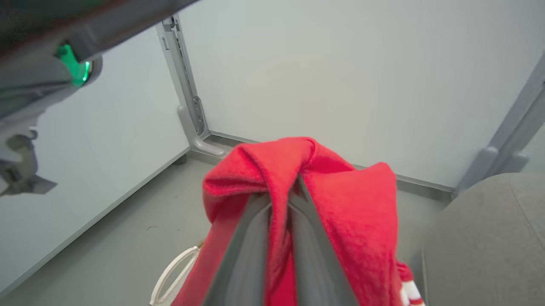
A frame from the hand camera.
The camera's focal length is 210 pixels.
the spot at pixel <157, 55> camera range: 24.1 in
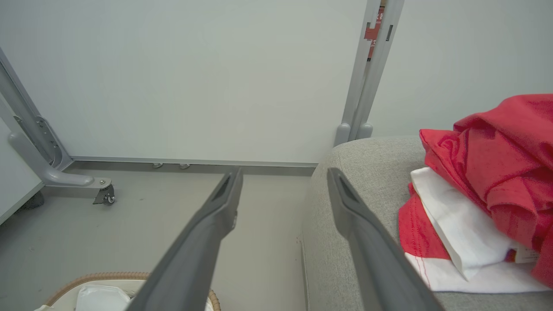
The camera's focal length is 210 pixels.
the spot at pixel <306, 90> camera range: 22.7 in
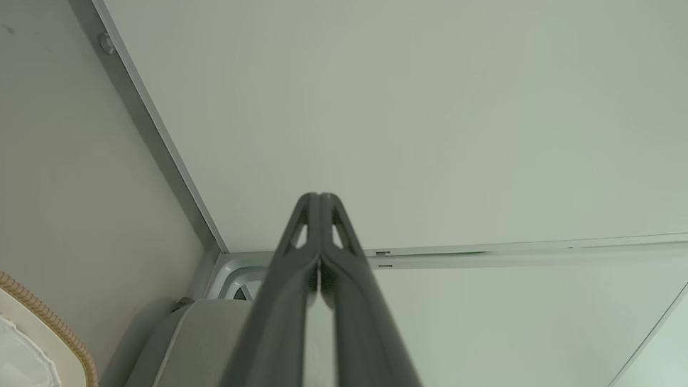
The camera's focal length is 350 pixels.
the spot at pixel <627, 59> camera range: 20.6 in
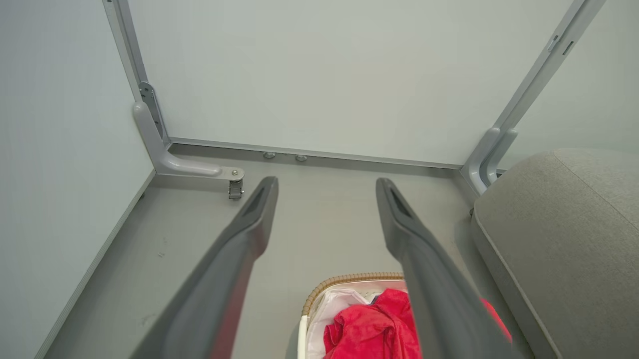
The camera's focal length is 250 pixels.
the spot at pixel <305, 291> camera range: 19.9 in
